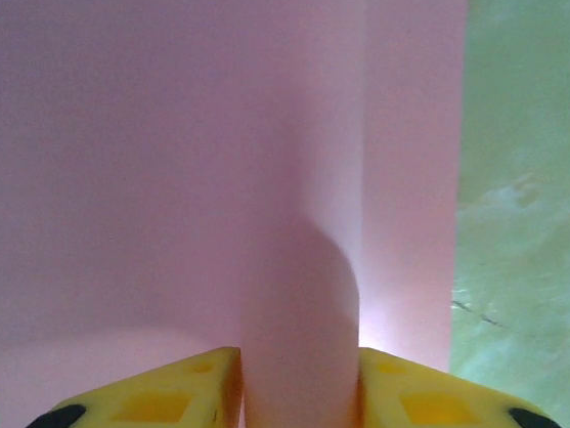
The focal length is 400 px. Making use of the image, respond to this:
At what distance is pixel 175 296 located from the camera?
0.093m

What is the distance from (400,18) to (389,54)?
0.048 ft

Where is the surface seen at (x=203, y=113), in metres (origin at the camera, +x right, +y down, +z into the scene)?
(-0.017, -0.021, 0.085)

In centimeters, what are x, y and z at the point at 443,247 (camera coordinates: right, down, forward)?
(4.7, 1.0, 11.9)

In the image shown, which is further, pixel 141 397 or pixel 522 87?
pixel 522 87

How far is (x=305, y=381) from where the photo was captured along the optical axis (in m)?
0.072

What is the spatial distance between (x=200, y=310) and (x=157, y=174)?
0.108 ft

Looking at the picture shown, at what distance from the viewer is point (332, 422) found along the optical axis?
0.074 m

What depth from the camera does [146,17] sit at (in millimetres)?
82

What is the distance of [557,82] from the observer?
0.112m

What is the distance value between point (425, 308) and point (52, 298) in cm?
10.2

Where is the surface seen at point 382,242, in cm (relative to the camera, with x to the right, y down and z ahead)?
(2.8, 0.8, 11.6)

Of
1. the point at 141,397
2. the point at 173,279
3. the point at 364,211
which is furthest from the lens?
the point at 364,211

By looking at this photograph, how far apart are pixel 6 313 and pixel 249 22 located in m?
0.085

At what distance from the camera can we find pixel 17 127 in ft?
0.279

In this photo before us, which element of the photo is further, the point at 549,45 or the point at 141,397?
the point at 549,45

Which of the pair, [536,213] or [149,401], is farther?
[536,213]

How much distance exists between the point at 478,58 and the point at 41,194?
11.4 cm

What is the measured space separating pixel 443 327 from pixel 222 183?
0.276 feet

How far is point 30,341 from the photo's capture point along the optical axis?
3.72 inches

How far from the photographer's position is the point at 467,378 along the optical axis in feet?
0.425

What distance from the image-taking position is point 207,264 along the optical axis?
92 mm

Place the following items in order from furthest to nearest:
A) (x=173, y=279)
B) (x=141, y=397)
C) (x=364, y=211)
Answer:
(x=364, y=211) > (x=173, y=279) > (x=141, y=397)
